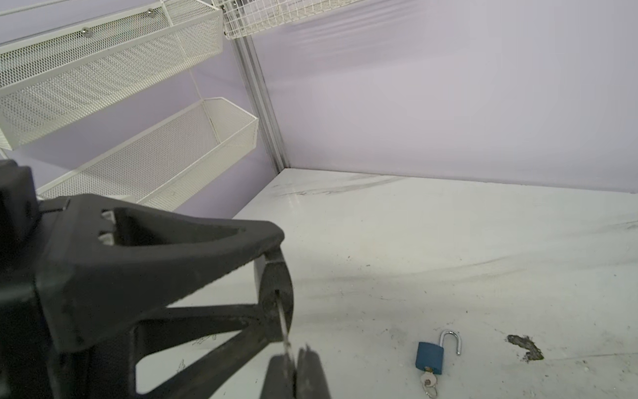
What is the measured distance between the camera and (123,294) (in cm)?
8.3

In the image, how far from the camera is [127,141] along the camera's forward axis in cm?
51.9

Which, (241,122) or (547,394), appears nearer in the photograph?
(547,394)

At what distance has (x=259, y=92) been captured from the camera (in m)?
0.762

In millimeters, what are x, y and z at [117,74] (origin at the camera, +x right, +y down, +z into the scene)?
(-255, -148, 390)

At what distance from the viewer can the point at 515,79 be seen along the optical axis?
495mm

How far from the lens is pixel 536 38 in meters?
0.456

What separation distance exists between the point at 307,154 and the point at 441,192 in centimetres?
33.8

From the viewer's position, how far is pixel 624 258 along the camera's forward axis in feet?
1.333

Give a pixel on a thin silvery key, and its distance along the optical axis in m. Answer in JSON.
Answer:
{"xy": [285, 325], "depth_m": 0.127}

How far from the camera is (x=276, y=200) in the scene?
2.329 feet

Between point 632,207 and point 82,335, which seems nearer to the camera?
point 82,335

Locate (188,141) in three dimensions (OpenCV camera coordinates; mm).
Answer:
(-247, -103, 600)

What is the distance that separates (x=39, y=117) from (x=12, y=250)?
357mm

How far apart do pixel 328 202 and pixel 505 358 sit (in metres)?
0.369

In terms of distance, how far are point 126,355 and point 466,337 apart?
13.86 inches

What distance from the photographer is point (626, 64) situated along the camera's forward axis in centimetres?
42.7

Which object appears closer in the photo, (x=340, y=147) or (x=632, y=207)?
(x=632, y=207)
